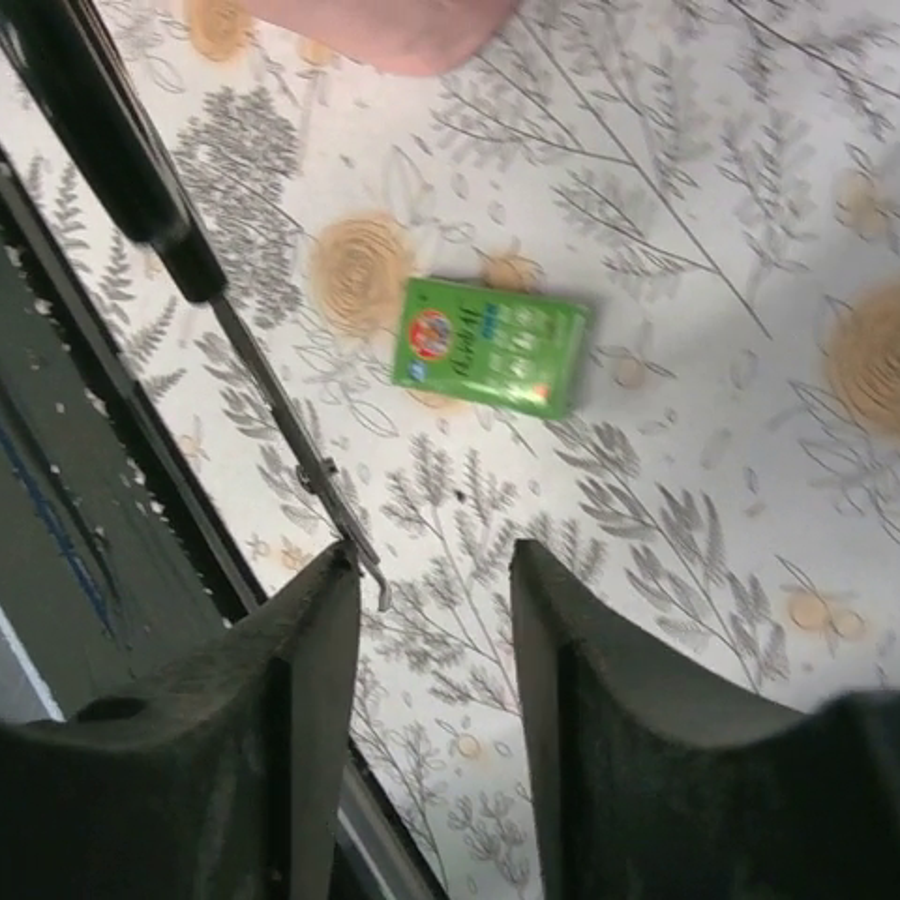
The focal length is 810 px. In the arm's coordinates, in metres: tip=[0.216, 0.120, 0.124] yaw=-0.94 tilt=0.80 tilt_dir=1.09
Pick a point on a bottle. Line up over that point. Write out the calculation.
Bottle: at (405, 36)
Where the gripper would land: (598, 456)
Gap right in the image ≈ -0.063 m
Gap up in the image ≈ 0.132 m
Image right, in the arm's axes = (cos(yaw), sin(yaw)) = (cos(-0.94), sin(-0.94)) = (0.590, -0.808)
Image up, in the arm's axes = (-sin(yaw), cos(yaw)) = (0.808, 0.590)
Move = gap right × image right + gap up × image up = -0.063 × (0.590, -0.808) + 0.132 × (0.808, 0.590) = (0.069, 0.129) m
Goal = tip + move = (0.216, 0.120) + (0.069, 0.129) = (0.285, 0.249) m
Length of the move = √(0.069² + 0.129²) = 0.146 m
Lined up already (within 0.02 m)? 0.146 ≥ 0.02, so no
